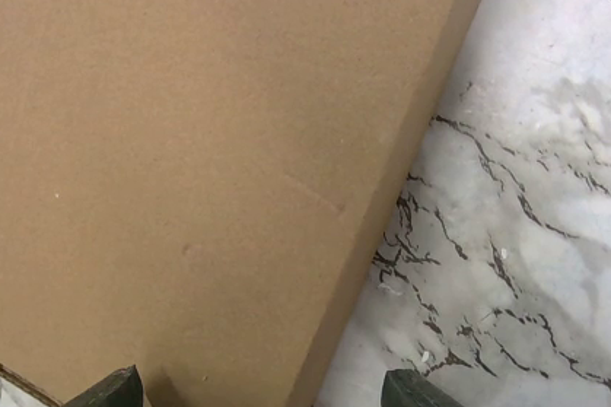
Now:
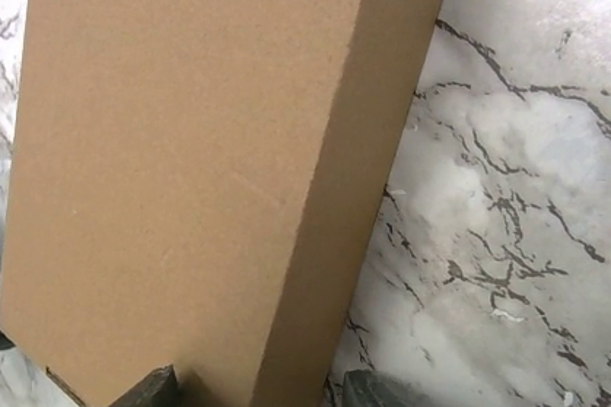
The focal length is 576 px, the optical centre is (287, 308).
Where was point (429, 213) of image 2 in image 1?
hidden
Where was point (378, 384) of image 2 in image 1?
on the gripper
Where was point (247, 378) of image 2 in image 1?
moved
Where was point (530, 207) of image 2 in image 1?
[420, 209]
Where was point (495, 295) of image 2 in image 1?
[383, 272]
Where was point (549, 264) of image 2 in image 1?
[427, 255]
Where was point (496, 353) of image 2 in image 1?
[377, 317]
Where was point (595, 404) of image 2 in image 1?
[443, 362]
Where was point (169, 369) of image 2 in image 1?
moved
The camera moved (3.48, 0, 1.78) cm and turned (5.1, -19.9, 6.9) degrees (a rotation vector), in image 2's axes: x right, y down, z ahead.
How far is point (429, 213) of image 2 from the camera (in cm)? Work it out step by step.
Same point in image 1: hidden, so can't triangulate
Estimated depth ~ 13.7 cm
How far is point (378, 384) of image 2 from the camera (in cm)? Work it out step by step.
Same point in image 1: it moves with the camera, so can't triangulate
Estimated depth ~ 13.0 cm
